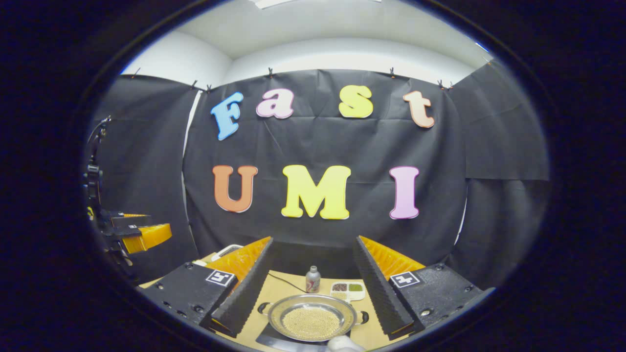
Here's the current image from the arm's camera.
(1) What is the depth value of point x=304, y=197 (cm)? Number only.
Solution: 81.3
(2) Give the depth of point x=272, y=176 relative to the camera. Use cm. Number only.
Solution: 84.3
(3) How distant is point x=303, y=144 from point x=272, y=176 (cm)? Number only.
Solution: 25.9
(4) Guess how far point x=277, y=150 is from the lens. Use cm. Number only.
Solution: 85.8
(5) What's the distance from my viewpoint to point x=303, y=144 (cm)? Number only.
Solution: 84.8
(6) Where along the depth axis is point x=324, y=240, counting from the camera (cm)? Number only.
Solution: 77.7
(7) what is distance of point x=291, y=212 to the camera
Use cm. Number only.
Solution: 81.1
